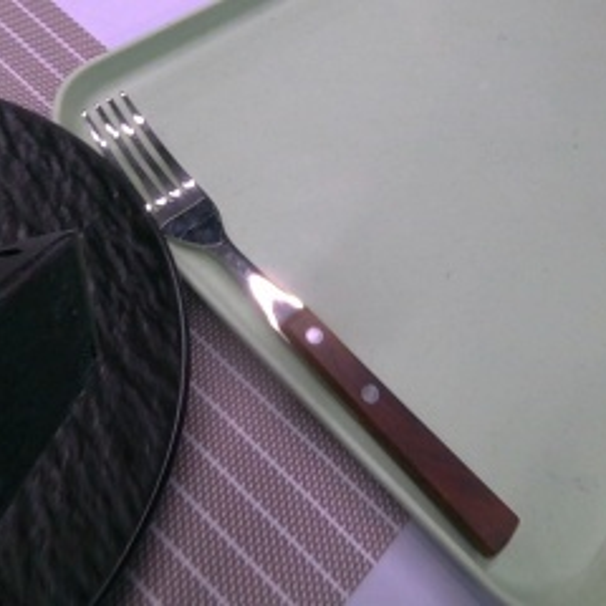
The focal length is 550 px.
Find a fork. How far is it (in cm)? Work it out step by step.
Location: (180, 208)
Edge pixels: (94, 109), (501, 548)
Size in pixels = √((501 - 94)² + (548 - 109)²) = 599 px
Actual size ≈ 21.8 cm
Distance from the camera = focal length · actual size / size in pixels = 550 · 21.8 / 599 = 20.0 cm
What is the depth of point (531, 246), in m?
0.225
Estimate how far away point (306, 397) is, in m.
0.178
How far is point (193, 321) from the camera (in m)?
0.193
